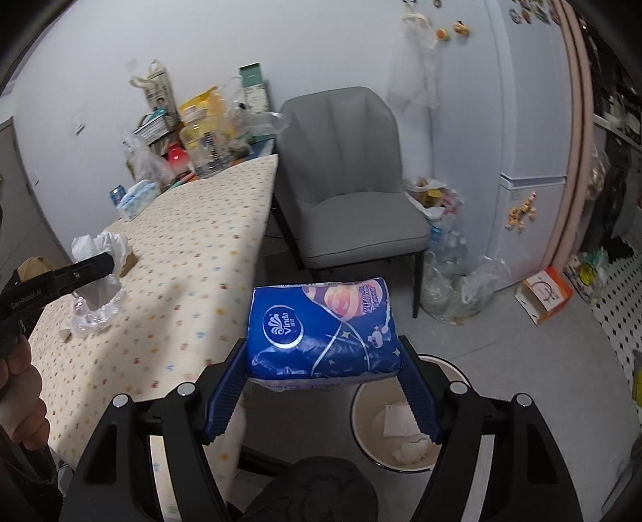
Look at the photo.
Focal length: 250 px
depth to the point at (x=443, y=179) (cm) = 104.4
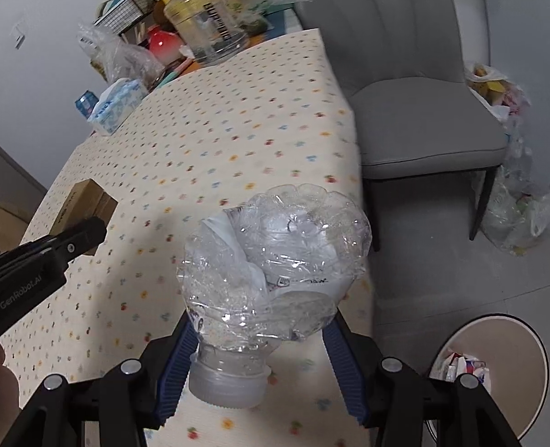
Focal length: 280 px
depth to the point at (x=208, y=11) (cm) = 40.1
